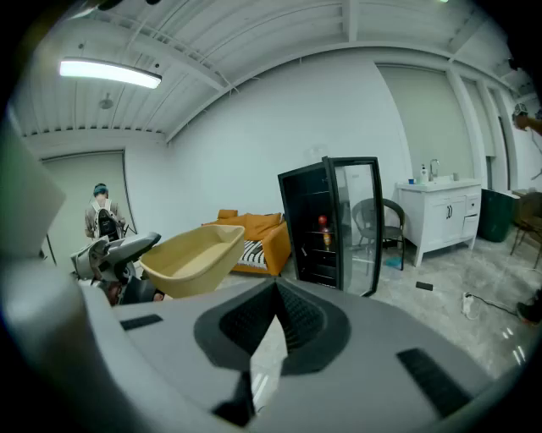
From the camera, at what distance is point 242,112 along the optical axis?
1583 millimetres

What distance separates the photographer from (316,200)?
1029 mm

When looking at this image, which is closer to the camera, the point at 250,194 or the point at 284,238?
the point at 284,238

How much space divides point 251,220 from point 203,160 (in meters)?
1.49

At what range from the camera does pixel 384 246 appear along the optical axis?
1228mm

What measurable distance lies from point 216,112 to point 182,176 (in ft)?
4.90

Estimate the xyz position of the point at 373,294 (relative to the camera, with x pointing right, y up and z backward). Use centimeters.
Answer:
(79.8, -63.6, -77.5)

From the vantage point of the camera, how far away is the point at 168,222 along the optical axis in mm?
2393

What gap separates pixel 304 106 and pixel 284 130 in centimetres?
39.9

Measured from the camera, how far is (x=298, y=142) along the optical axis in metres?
1.42

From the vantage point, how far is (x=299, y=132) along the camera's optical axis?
1.38 meters

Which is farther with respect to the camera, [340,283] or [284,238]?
[284,238]

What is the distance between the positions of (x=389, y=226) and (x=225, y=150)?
8.028ft

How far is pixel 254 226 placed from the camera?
1655mm

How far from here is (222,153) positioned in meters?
1.86

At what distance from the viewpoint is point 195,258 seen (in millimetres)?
206

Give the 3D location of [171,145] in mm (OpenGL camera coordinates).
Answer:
(-2496, 1700, -2386)

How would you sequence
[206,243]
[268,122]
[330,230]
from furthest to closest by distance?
1. [268,122]
2. [330,230]
3. [206,243]

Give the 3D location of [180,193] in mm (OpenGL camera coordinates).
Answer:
(-2113, 509, -2499)

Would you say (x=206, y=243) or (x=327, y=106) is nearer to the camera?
(x=206, y=243)

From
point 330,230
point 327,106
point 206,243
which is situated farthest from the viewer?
point 327,106

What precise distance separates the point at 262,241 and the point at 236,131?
166.4 cm

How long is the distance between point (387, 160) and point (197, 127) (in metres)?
3.08
